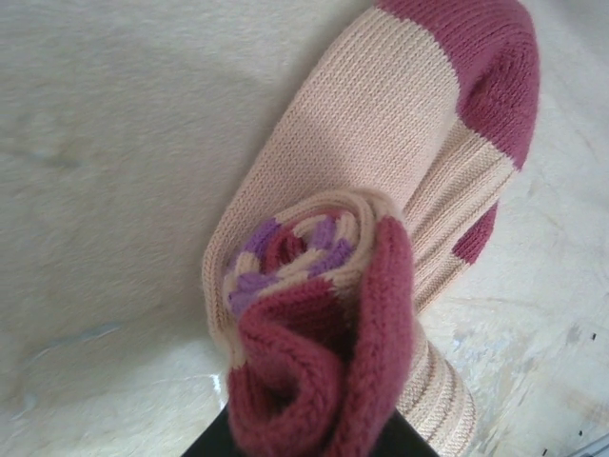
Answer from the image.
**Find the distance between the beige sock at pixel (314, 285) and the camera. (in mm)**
About 71 millimetres from the camera.

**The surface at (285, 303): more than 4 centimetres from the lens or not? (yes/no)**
Yes.

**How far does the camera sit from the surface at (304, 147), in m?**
I'd say 0.093 metres.

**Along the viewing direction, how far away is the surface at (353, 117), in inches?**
Estimated at 3.6 inches.

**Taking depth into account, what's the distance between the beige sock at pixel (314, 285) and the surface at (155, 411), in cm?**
Approximately 6.6 centimetres.

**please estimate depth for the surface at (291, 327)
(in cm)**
7.0 centimetres.

